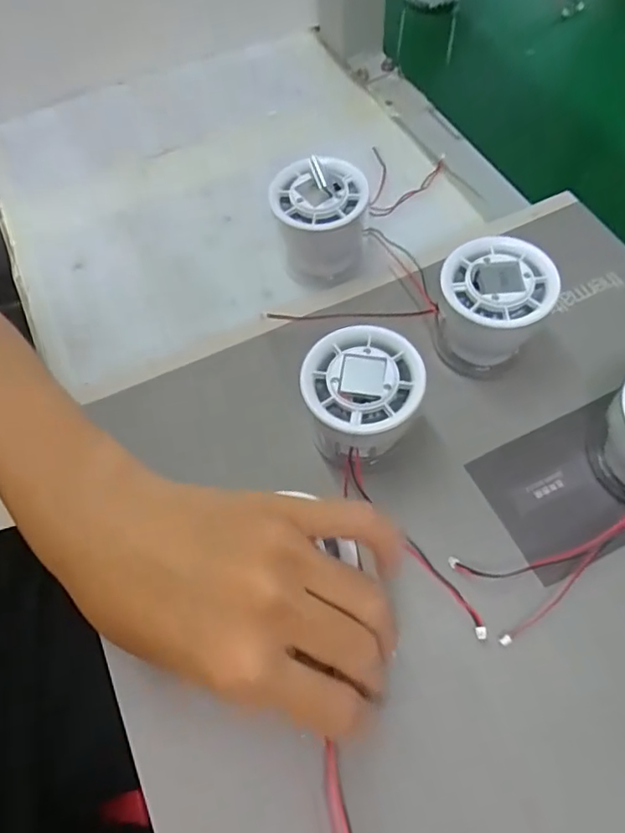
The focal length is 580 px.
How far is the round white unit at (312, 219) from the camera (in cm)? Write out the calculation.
Edges: (324, 156), (324, 285)
True size ≈ 7.8 cm
Apparent size = 285 - 156 = 129 px
Depth = focal length * true size / apparent size = 580 * 7.8 / 129 = 35.1 cm
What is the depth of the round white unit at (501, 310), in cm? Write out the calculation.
Edges: (491, 235), (491, 367)
True size ≈ 7.2 cm
Apparent size = 367 - 235 = 132 px
Depth = focal length * true size / apparent size = 580 * 7.2 / 132 = 31.6 cm
